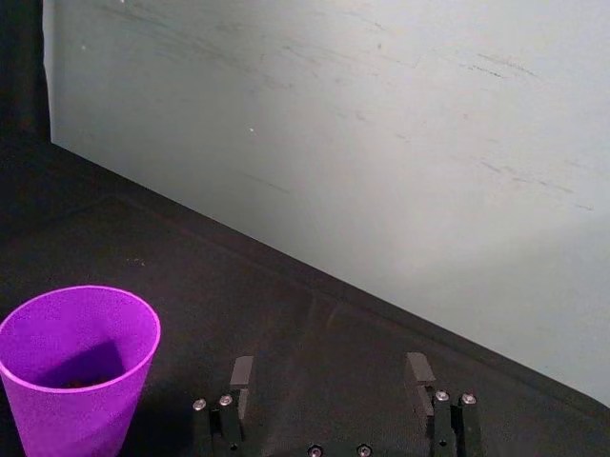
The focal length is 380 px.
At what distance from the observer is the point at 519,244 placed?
24.75 inches

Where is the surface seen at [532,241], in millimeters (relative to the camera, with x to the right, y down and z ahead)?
(380, 21, 621)

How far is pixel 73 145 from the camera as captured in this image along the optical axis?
0.87 meters

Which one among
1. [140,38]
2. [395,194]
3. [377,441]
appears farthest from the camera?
[140,38]

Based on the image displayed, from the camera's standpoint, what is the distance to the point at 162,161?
2.633 ft

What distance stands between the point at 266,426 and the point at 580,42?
619 millimetres

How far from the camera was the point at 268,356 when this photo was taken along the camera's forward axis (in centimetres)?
29.8

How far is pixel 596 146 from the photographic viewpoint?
547mm

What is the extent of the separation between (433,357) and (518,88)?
43.4cm

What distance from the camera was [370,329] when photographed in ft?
1.19

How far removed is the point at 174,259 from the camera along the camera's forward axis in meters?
0.37

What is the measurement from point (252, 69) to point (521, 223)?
535mm

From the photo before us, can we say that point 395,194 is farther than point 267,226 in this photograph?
No

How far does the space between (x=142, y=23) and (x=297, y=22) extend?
1.027 ft

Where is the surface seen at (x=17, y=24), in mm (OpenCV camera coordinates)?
(-543, -388, 706)

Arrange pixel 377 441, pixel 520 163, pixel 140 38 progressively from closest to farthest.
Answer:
1. pixel 377 441
2. pixel 520 163
3. pixel 140 38

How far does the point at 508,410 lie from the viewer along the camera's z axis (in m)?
0.32

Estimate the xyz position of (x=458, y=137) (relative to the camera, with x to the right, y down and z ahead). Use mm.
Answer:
(249, -148, 603)

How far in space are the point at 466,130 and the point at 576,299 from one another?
344 millimetres

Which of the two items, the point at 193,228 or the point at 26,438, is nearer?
the point at 26,438

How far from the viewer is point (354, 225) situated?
28.11 inches

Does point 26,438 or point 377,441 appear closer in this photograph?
point 26,438

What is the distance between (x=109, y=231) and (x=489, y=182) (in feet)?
1.83
